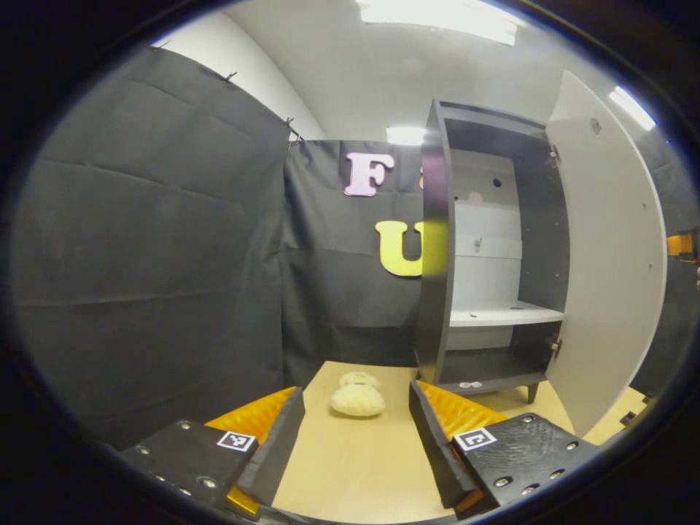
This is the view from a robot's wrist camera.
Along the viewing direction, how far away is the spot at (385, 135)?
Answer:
Approximately 282.1 cm.
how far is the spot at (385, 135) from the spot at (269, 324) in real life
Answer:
Somewhere around 309.6 cm.
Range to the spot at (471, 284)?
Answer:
It's 69.9 cm away.
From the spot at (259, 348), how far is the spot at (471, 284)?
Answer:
I get 92.1 cm.
